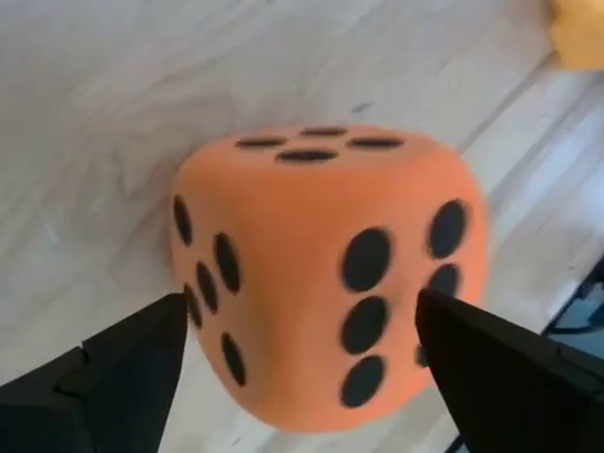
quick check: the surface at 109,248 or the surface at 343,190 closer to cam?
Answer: Looks like the surface at 343,190.
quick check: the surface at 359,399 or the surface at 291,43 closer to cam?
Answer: Looks like the surface at 359,399.
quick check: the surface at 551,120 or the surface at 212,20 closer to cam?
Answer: Looks like the surface at 212,20.
